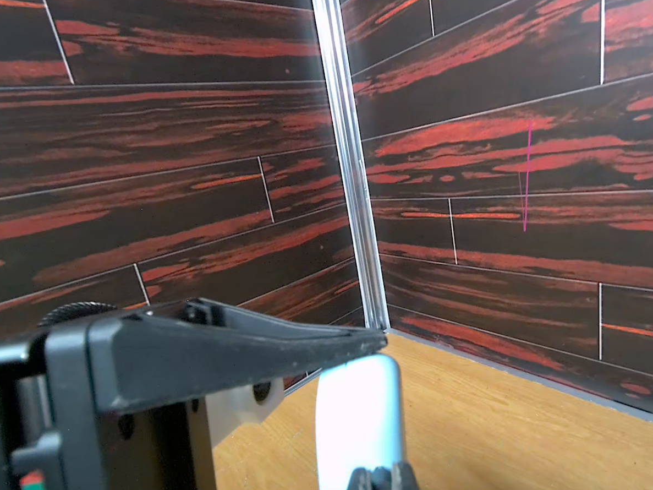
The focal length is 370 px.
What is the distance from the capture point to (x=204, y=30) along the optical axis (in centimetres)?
60.6

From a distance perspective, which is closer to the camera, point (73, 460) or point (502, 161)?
point (73, 460)

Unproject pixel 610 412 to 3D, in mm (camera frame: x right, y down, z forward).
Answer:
(369, 202, 425)

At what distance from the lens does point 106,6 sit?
538 millimetres

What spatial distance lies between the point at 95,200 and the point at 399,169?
0.47 m

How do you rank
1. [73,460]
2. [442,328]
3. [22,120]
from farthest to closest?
[442,328]
[22,120]
[73,460]

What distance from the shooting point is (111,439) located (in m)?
0.09

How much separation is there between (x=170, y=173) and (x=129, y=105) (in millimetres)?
94

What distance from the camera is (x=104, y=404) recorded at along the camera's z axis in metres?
0.09

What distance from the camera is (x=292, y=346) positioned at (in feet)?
0.33

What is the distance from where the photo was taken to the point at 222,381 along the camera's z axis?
0.10 metres

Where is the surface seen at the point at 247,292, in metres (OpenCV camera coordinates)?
(-0.136, 0.081, 0.679)

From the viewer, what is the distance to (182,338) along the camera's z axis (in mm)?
94

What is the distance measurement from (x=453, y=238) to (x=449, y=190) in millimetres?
76

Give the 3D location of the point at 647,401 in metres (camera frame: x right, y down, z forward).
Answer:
(0.412, 0.187, 0.415)

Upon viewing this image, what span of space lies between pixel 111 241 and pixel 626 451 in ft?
2.31

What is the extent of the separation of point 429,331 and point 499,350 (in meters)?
0.15

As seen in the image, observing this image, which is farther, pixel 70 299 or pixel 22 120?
pixel 70 299

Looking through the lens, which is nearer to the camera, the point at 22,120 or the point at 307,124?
the point at 22,120

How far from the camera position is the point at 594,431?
1.331 feet

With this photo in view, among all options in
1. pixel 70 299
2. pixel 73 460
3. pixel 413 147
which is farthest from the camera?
pixel 413 147

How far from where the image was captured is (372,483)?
8.2 cm

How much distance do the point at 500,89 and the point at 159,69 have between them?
1.563 ft
